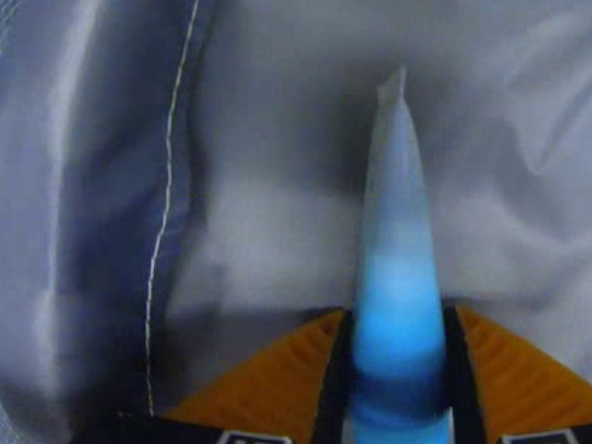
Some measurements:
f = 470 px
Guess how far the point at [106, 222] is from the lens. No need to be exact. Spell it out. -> four inches
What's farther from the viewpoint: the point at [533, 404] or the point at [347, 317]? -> the point at [347, 317]
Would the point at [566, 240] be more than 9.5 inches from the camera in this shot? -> nope
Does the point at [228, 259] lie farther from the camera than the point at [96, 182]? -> yep
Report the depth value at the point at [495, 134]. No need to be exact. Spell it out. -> six inches
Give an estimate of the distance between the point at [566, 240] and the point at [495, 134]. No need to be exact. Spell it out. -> two inches
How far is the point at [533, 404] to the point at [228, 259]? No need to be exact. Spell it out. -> four inches
